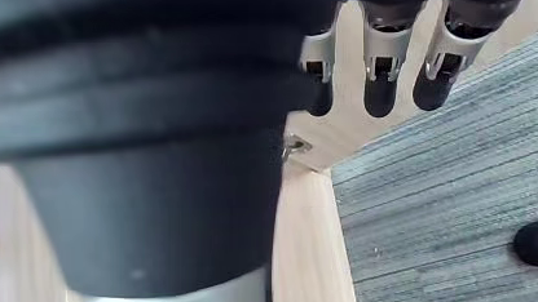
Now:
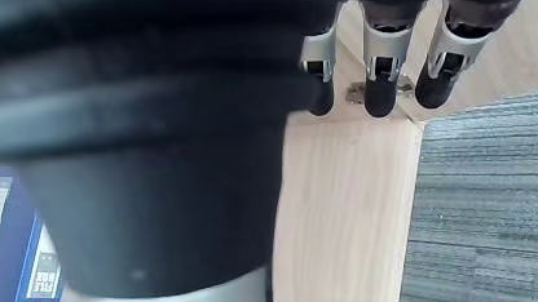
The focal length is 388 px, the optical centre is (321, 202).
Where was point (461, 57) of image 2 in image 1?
on the gripper
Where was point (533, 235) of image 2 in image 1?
[461, 239]
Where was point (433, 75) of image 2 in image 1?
on the gripper
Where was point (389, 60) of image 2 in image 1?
on the gripper
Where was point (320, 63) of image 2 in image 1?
on the gripper
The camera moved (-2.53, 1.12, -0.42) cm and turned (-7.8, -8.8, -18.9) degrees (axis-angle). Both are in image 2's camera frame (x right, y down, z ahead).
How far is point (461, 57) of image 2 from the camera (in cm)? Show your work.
Same point in image 1: it moves with the camera, so can't triangulate
Estimated depth ≈ 14.9 cm
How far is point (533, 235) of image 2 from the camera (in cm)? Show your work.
Same point in image 1: (461, 239)
Lens distortion: small
Corrected for the turn = (461, 239) rotated by (7.8, 8.8, 18.9) degrees = (517, 244)
Parallax in x = 517 - 533 = -16 px
Pixels from centre = 517 - 321 = 196 px
Depth = (focal length · move right - pixels from centre · move ahead) / parallax = (388 · (-2.53) - 196 · (-0.42)) / (-16) = (-981.64 - (-82.32)) / (-16) = -899.32 / (-16) = 56.2 cm
